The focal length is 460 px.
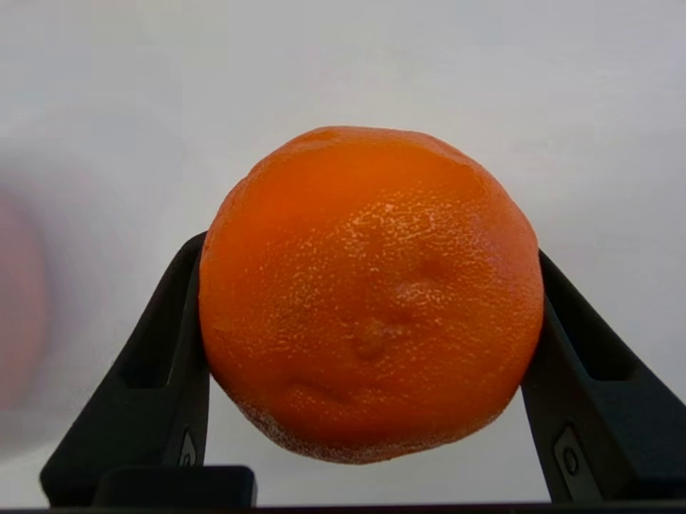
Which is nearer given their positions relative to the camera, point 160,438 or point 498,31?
point 160,438

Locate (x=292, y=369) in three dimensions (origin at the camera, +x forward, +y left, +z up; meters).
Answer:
(0.076, 0.008, -0.019)

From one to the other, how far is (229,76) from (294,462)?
0.595 ft

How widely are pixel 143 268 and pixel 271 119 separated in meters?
0.093

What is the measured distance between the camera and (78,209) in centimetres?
22.0

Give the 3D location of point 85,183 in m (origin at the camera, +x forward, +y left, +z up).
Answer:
(0.220, 0.126, 0.036)

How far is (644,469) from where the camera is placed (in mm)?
64

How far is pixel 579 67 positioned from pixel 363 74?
0.092 metres

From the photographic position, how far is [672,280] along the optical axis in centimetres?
19.6

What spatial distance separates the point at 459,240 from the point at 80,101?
0.219 meters

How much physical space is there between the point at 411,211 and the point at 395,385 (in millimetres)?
28

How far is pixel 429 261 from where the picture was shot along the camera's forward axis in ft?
0.244

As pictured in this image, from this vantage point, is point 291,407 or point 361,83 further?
point 361,83

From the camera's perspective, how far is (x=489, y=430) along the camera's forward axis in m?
0.202

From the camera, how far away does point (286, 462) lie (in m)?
0.210

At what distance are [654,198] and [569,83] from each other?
0.197ft

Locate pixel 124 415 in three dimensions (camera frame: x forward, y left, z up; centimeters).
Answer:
(7.0, 3.4, -2.5)

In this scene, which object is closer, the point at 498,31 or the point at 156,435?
the point at 156,435

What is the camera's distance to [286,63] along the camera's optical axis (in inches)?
8.32

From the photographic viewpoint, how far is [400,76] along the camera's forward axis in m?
0.207

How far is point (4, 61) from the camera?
0.224 metres
